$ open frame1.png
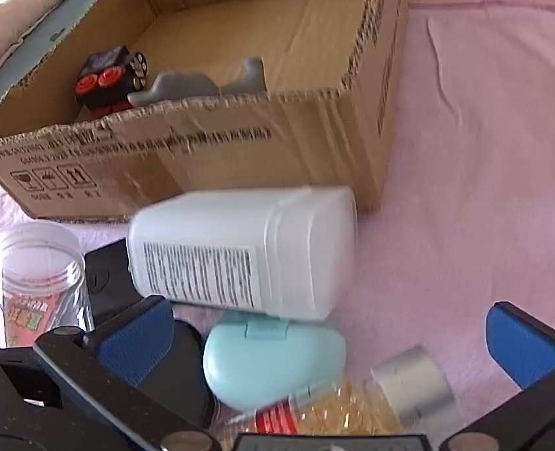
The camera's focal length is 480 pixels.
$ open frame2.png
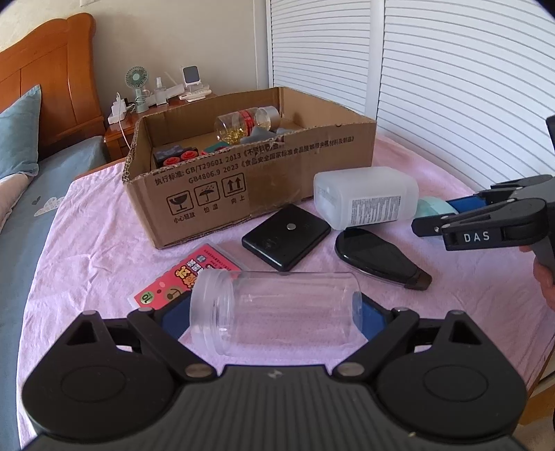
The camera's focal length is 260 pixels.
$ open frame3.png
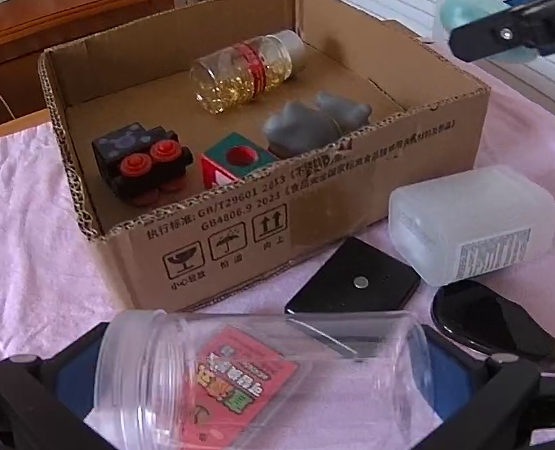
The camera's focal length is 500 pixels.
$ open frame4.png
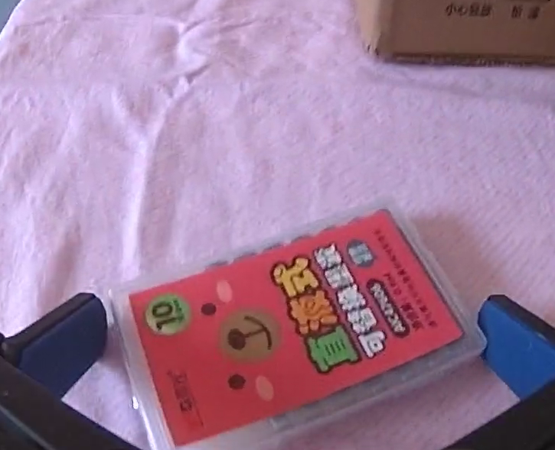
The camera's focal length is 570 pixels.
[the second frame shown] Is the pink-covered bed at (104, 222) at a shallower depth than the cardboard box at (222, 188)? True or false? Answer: False
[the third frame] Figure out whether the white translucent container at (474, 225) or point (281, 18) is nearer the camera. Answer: white translucent container at (474, 225)
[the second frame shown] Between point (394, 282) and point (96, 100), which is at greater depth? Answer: point (96, 100)
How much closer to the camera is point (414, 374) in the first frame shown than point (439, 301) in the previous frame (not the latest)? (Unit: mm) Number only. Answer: 116
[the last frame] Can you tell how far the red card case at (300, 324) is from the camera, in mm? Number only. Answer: 142
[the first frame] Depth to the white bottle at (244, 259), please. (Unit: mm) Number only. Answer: 176
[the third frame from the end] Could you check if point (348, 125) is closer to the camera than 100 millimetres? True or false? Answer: False
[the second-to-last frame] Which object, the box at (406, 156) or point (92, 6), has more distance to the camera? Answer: point (92, 6)
